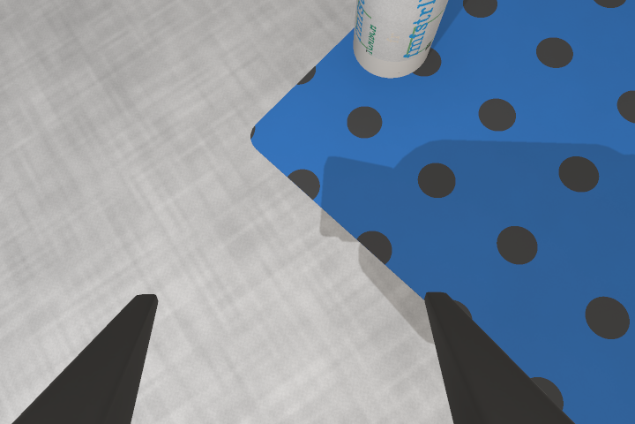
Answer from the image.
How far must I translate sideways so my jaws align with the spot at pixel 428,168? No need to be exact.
Right: 7 centimeters
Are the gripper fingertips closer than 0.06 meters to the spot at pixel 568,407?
No
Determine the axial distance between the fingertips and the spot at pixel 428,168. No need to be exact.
10 centimeters
